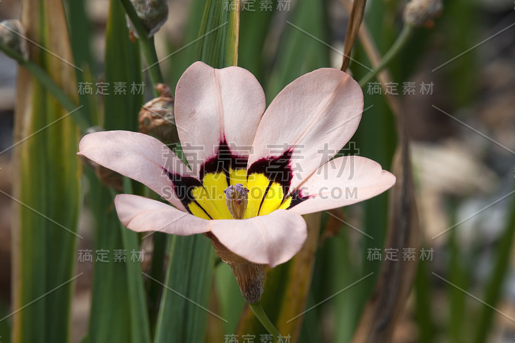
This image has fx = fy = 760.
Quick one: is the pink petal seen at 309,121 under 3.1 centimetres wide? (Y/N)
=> Y.
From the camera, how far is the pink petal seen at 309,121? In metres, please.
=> The pink petal seen at 309,121 sits 0.15 metres from the camera.
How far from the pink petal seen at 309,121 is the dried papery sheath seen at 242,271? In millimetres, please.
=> distance from the dried papery sheath seen at 242,271 to the pink petal seen at 309,121 is roughly 31 millimetres
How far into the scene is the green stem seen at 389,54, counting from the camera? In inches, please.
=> Measured from the camera, the green stem seen at 389,54 is 7 inches away.
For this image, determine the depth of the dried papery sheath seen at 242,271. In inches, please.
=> The camera is separated from the dried papery sheath seen at 242,271 by 5 inches.
